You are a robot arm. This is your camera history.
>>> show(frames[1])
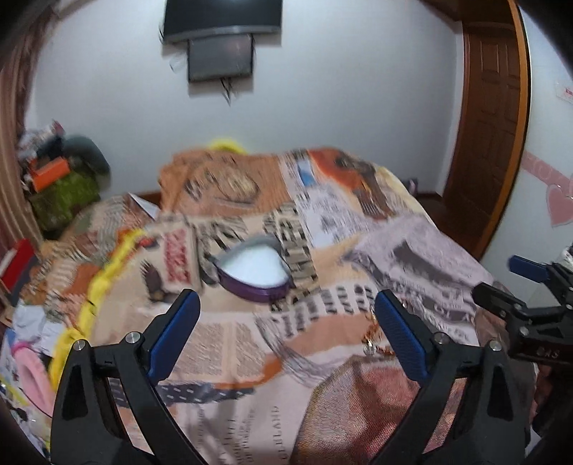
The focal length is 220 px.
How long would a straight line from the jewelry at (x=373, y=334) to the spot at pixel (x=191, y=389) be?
That's roughly 184 mm.
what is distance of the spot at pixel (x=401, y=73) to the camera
Depth: 1224 mm.
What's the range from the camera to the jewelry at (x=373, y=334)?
I'd say 185 mm.
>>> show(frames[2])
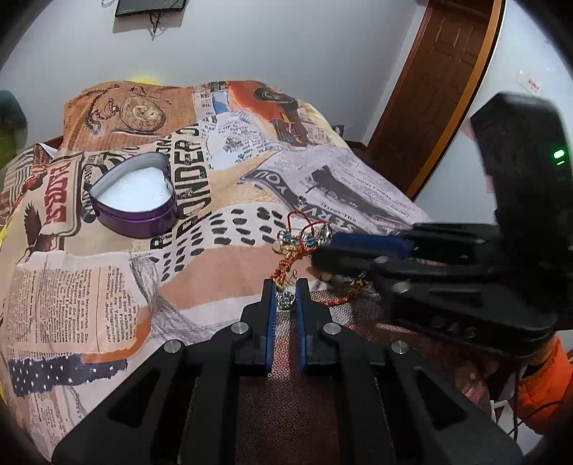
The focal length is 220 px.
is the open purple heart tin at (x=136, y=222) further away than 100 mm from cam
Yes
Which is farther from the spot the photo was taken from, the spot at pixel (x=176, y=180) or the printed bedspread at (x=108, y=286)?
The spot at pixel (x=176, y=180) is deeper.
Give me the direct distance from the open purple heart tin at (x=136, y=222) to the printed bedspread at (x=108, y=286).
The distance is about 64 mm.
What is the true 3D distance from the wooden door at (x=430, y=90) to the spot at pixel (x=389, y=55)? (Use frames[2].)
Roughly 505 mm in a straight line.
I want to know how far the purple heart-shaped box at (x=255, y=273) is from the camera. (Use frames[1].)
Roughly 286 mm.
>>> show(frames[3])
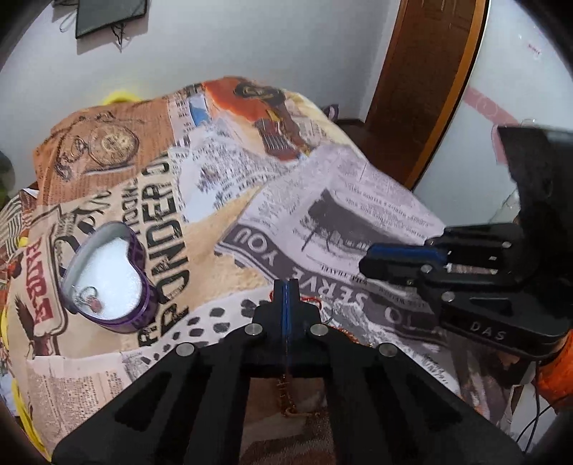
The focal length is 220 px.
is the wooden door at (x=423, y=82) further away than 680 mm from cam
Yes
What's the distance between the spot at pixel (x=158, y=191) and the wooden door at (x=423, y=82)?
Around 1970 mm, point to point.
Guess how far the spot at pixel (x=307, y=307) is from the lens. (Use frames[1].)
Maybe 234 mm.
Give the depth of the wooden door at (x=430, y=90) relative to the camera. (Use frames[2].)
It's 1309 mm away.
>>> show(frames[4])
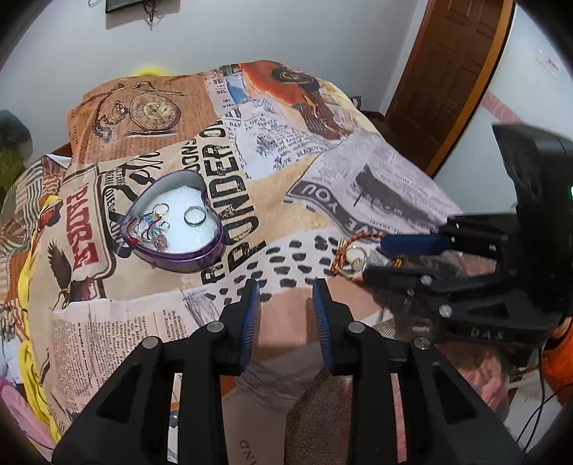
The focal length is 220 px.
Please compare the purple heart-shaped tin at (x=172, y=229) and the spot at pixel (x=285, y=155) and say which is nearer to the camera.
The purple heart-shaped tin at (x=172, y=229) is closest.
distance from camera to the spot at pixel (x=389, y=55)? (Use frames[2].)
It's roughly 1388 mm from the lens.
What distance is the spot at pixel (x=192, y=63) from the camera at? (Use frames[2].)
939 mm from the camera.
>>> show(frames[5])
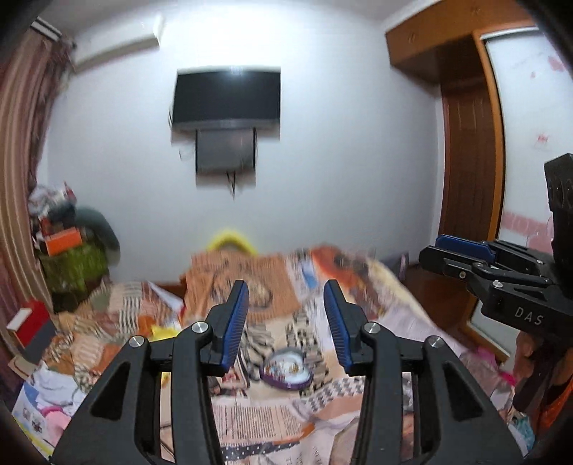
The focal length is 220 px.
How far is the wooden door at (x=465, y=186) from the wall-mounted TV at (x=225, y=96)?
Straight line: 2181 mm.
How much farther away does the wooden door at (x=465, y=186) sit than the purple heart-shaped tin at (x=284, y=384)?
About 1213 mm.
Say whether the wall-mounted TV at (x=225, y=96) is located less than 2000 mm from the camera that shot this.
Yes
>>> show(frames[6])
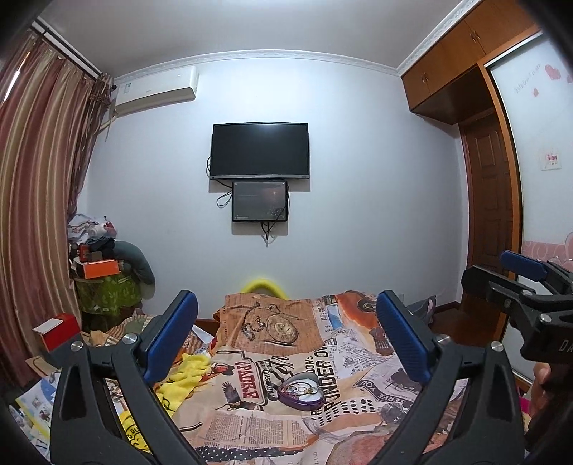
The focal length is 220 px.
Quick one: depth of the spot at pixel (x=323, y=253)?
Around 1675 mm.
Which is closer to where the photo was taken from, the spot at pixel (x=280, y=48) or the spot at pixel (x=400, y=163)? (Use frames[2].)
Should be the spot at pixel (x=280, y=48).
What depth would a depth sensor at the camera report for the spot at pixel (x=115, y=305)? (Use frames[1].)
244 mm, roughly.
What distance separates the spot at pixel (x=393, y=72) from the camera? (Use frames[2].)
Close to 1547 mm.
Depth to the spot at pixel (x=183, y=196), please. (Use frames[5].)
The depth is 1398 mm.
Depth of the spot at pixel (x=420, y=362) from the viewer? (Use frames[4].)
Its depth is about 54 mm.
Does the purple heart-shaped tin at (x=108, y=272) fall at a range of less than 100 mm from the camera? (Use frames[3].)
No
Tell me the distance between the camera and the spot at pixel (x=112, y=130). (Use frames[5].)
I'd say 1113 mm.
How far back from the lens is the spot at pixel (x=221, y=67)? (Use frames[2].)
Close to 1045 mm.
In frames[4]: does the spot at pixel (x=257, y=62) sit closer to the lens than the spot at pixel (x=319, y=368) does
No
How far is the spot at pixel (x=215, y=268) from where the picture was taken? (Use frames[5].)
I'd say 732 mm.
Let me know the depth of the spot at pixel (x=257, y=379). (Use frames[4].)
Roughly 111 mm from the viewpoint.
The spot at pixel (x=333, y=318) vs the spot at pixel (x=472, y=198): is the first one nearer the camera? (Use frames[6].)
Yes
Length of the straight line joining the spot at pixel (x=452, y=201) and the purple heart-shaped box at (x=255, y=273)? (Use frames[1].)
Straight line: 2235 mm.
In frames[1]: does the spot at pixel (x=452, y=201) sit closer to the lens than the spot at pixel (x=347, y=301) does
No
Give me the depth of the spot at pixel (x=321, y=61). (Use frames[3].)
That's 1305 mm.
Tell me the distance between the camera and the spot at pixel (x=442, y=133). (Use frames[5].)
About 1722 mm from the camera.
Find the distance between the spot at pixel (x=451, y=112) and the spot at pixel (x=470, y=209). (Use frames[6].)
Roughly 1010 mm in a straight line.
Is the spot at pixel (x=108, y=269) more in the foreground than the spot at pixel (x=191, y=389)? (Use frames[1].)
No
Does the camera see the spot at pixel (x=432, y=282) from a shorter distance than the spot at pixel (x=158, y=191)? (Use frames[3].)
Yes
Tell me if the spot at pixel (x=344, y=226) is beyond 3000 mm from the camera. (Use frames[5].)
No
